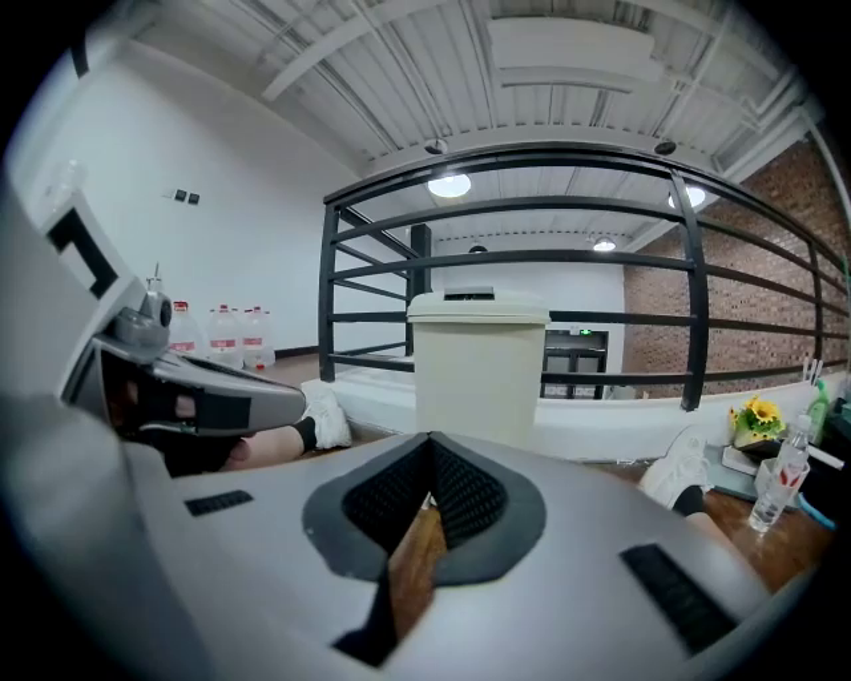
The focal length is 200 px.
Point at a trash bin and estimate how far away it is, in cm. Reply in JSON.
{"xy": [476, 337], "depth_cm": 25.2}
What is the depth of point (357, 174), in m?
2.704
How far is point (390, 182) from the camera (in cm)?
68.8
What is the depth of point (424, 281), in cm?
180.8
